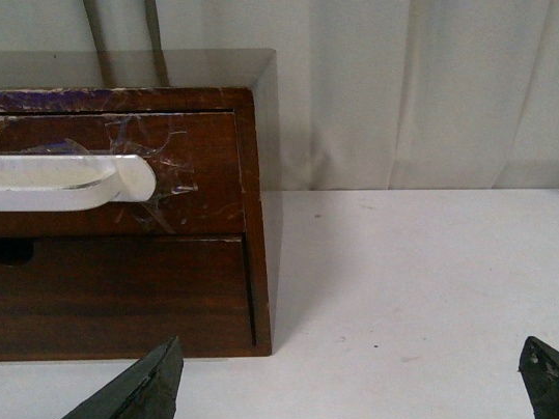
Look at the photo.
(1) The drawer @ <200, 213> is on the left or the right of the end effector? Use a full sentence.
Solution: Relative to the gripper, the drawer @ <200, 213> is on the left.
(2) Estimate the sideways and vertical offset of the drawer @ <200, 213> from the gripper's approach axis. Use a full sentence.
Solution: The alignment correction needed for the drawer @ <200, 213> in the gripper's frame is 3.1 in left and 1.7 in down.
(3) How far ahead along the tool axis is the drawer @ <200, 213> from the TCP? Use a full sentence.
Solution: For the fingertips to be even with the drawer @ <200, 213>, the arm must advance 6.8 in.
